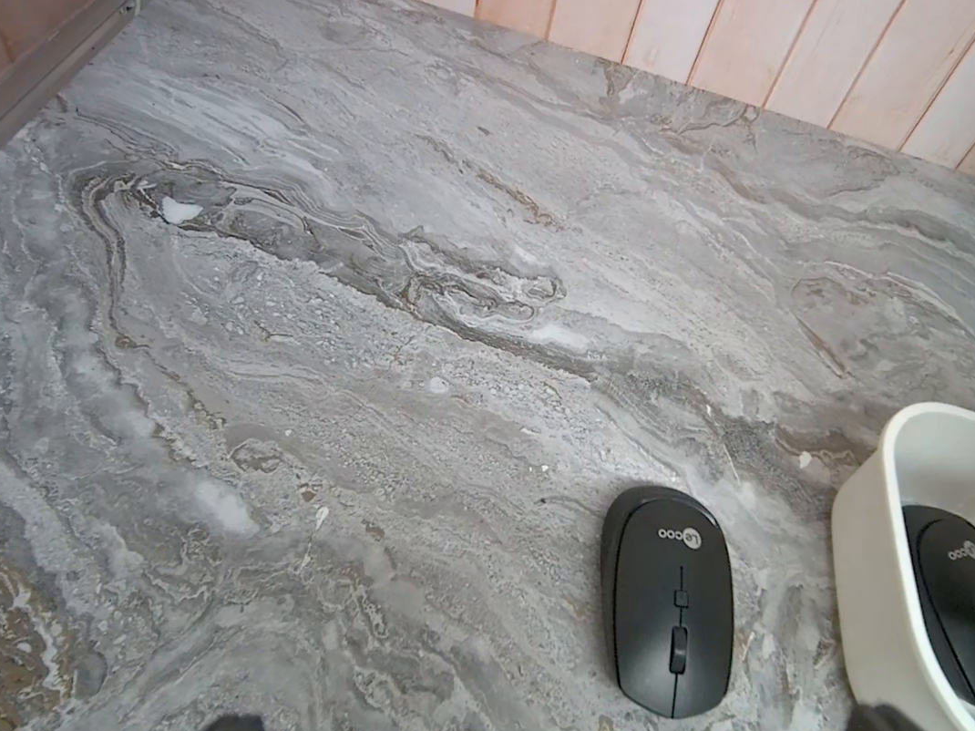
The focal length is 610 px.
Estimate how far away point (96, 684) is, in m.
0.22
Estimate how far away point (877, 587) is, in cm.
26.8
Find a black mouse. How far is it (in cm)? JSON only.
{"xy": [664, 550], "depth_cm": 26.9}
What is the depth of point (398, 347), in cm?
33.1
